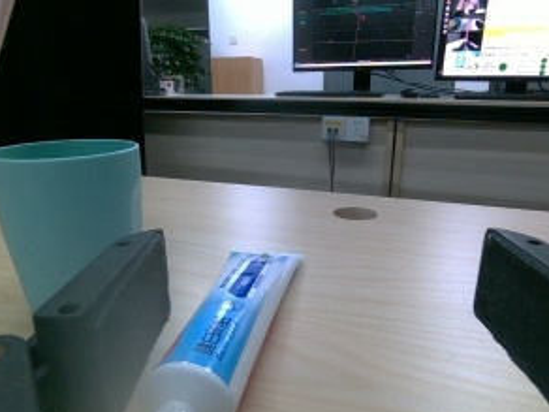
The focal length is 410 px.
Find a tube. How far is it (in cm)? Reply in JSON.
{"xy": [194, 384], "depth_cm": 15.0}
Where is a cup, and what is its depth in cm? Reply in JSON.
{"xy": [64, 183], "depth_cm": 21.4}
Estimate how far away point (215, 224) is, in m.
0.423
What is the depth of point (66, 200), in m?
0.218
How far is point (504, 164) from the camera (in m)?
1.352
